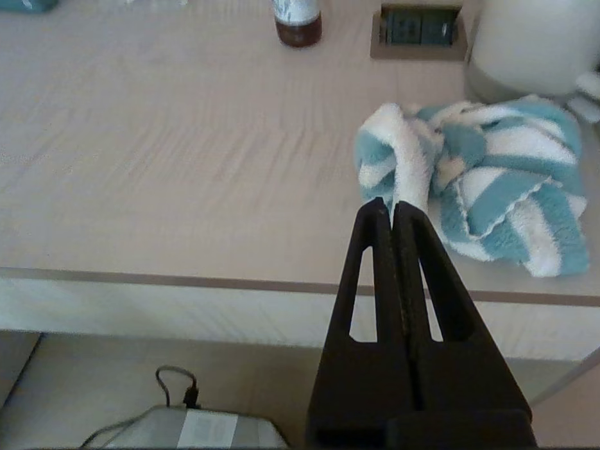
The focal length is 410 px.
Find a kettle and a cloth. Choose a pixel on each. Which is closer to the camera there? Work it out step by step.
Kettle: at (543, 42), depth ≈ 40.2 cm
Cloth: at (482, 183), depth ≈ 35.0 cm
Depths: 35.0 < 40.2
Closer to the camera: cloth
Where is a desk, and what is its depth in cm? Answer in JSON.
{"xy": [142, 160], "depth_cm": 46.8}
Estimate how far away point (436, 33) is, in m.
0.58
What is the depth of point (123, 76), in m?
0.56
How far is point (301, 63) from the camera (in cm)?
57.4
